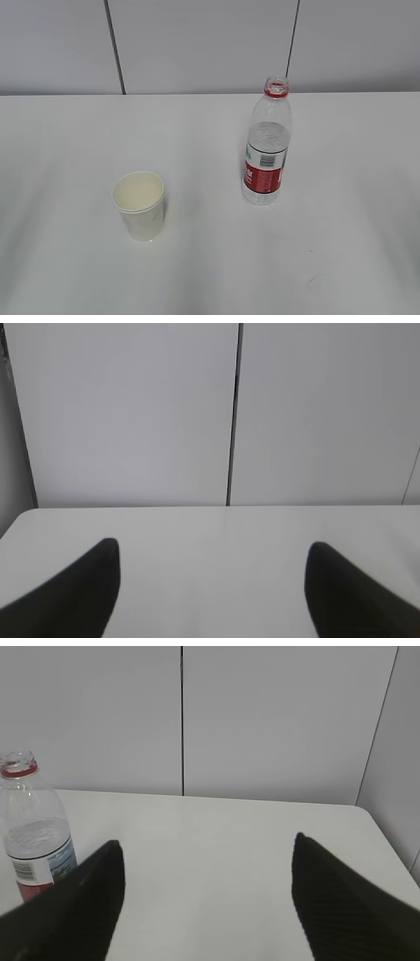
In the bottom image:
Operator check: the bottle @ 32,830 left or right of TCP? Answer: Left
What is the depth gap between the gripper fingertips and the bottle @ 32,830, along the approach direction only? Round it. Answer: 19 centimetres
